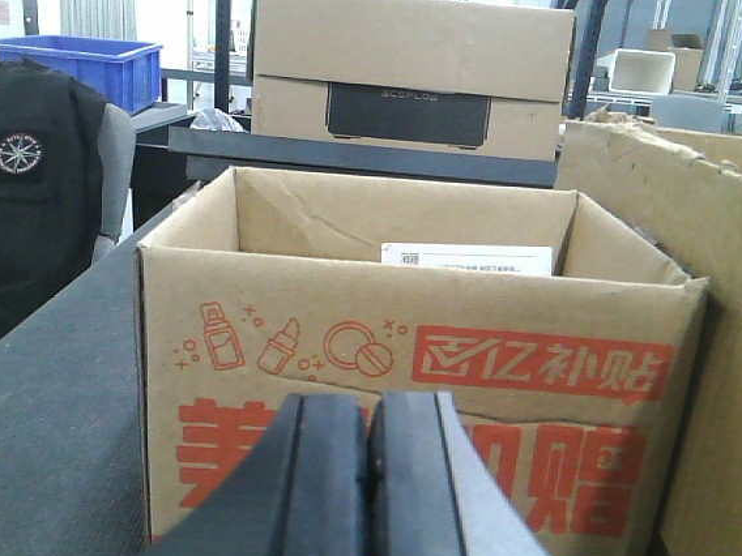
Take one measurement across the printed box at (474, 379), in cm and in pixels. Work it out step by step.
True span ≈ 19.9 cm
Edge pixels: (141, 338), (682, 405)
Apparent span = √((682 - 141)² + (405 - 338)²) = 545 px
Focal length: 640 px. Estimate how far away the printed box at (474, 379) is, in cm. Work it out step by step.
Distance = focal length · true span / apparent span = 640 · 19.9 / 545 = 23.4 cm
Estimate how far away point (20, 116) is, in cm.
108.8
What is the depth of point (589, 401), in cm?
24.1
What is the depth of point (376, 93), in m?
0.903
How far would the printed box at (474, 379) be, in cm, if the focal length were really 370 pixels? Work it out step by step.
Distance = focal length · true span / apparent span = 370 · 19.9 / 545 = 13.5 cm
